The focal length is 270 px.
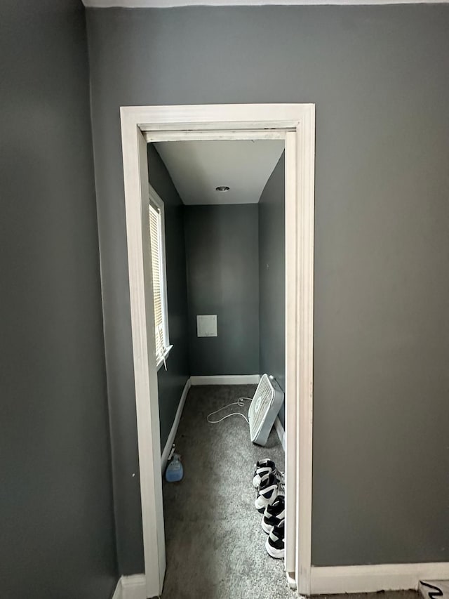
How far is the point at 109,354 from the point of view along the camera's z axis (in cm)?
116

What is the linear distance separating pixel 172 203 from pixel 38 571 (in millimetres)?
2787

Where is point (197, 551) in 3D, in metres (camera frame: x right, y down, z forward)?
(-0.14, 1.35, 1.46)

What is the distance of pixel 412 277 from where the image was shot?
45.5 inches

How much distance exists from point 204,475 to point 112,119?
2257 mm

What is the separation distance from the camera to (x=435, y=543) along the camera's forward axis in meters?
1.25

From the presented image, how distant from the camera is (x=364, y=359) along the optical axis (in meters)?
1.18

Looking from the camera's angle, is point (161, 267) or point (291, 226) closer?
point (291, 226)

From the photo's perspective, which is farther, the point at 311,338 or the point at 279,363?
the point at 279,363

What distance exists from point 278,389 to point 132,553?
163 cm

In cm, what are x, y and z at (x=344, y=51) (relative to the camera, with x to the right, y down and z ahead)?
(47, -97, 107)

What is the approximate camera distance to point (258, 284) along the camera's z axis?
3.82 m

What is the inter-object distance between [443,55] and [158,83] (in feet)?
3.72

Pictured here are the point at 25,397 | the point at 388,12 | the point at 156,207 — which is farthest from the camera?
the point at 156,207

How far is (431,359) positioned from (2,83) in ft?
5.58

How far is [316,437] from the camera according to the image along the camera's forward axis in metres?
1.20

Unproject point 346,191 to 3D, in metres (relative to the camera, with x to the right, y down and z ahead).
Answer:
(0.50, -0.44, 1.12)

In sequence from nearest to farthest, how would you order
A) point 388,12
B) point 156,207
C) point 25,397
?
point 25,397
point 388,12
point 156,207

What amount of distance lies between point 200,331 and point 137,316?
9.11ft

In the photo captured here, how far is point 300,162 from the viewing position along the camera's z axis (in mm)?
1104

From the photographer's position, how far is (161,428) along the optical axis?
82.8 inches

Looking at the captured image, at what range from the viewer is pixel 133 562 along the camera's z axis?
122 centimetres

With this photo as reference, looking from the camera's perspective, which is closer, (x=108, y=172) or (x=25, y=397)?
(x=25, y=397)
